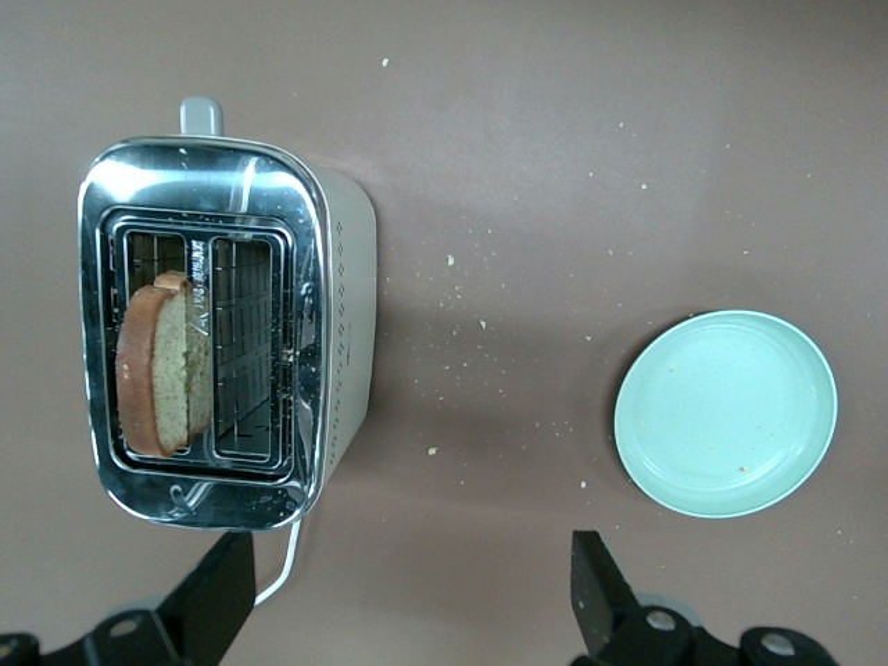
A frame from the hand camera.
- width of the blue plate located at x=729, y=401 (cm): 19.8
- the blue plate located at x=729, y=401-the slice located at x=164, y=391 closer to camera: slice
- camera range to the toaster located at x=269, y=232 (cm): 30.8
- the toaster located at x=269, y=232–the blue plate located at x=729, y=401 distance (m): 0.430
